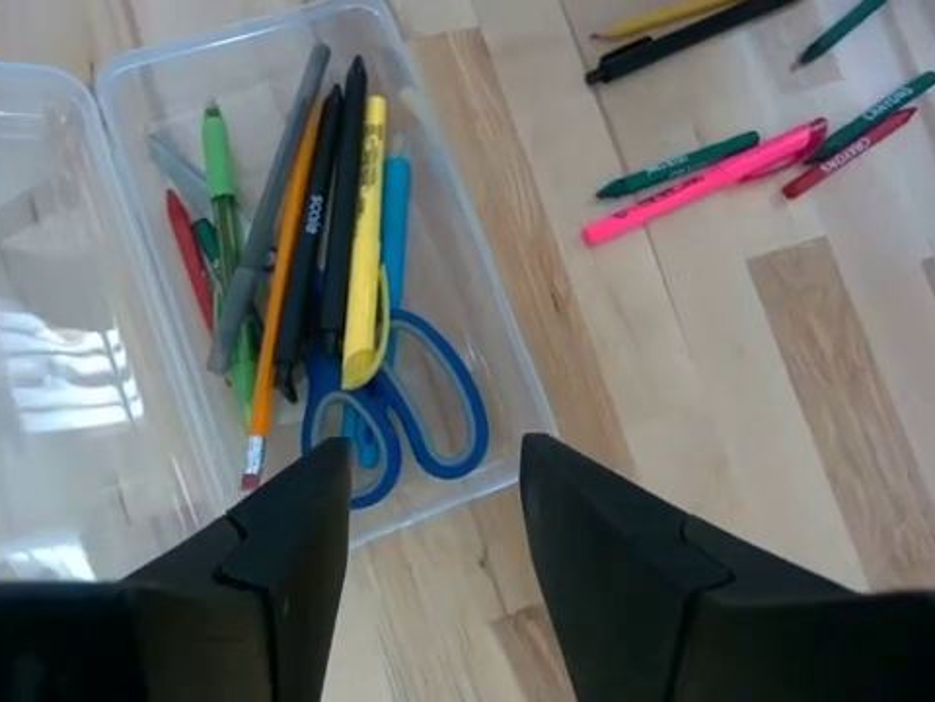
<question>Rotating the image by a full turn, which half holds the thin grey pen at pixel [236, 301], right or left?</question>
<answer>left</answer>
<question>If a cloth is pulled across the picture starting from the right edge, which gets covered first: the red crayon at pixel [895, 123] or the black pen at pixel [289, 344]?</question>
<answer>the red crayon</answer>
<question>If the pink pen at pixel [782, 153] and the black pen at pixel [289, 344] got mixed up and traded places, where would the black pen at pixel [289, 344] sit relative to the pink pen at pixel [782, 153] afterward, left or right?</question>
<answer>right</answer>
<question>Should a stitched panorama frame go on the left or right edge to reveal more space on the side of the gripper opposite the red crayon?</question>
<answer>left</answer>
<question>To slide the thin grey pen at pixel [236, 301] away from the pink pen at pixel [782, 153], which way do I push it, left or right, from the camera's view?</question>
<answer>left</answer>
